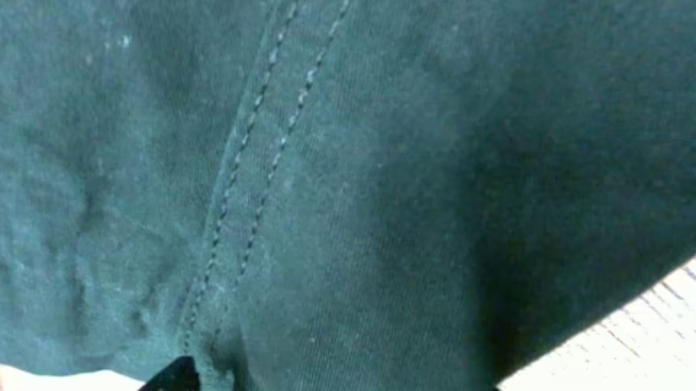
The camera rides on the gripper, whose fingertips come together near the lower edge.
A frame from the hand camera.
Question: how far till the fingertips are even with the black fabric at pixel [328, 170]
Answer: about 1.5 cm

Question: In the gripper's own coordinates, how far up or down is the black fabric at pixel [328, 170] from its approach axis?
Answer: up: 4.0 cm

